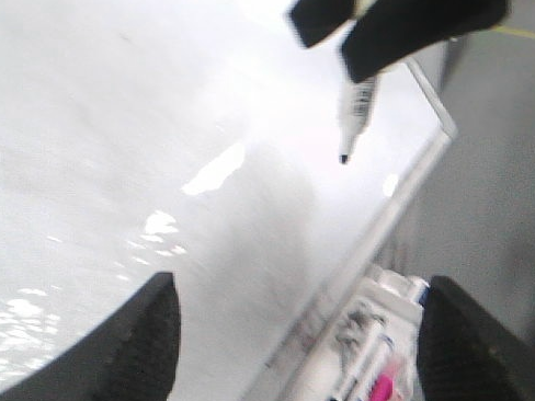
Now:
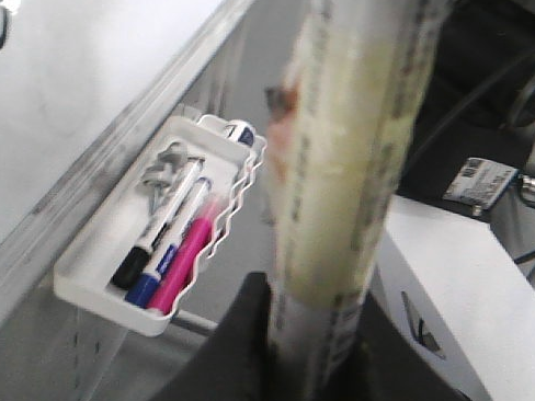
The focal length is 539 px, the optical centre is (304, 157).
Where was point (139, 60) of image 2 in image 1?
[332, 248]
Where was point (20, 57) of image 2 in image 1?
[259, 257]
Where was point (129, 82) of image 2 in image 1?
[326, 265]
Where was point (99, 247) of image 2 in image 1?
[302, 395]
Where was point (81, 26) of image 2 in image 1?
[295, 229]
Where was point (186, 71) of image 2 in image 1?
[367, 252]
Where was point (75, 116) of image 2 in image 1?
[290, 295]
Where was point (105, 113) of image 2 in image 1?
[310, 290]
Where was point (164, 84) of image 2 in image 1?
[351, 264]
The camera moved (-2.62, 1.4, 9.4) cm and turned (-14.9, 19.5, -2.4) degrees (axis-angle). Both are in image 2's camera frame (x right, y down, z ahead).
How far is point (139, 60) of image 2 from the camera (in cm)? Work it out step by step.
In image 1: (332, 248)
Lens distortion: small
Corrected for the turn = (332, 248) rotated by (14.9, -19.5, 2.4) degrees = (143, 103)
Disparity in y = 103 − 60 = 43 px
Pixels from centre = 103 − 157 = -54 px
Depth = (focal length × move down − pixels from centre × move ahead) ÷ disparity = (539 × 1.4 − (-54) × 9.4) ÷ 43 = (754.6 − (-507.6)) ÷ 43 = 1262.2 ÷ 43 = 29.4 cm
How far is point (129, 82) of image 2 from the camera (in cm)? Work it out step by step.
In image 1: (326, 265)
Lens distortion: small
Corrected for the turn = (326, 265) rotated by (14.9, -19.5, 2.4) degrees = (136, 121)
Disparity in y = 121 − 82 = 39 px
Pixels from centre = 121 − 157 = -36 px
Depth = (focal length × move down − pixels from centre × move ahead) ÷ disparity = (539 × 1.4 − (-36) × 9.4) ÷ 39 = (754.6 − (-338.4)) ÷ 39 = 1093 ÷ 39 = 28.0 cm
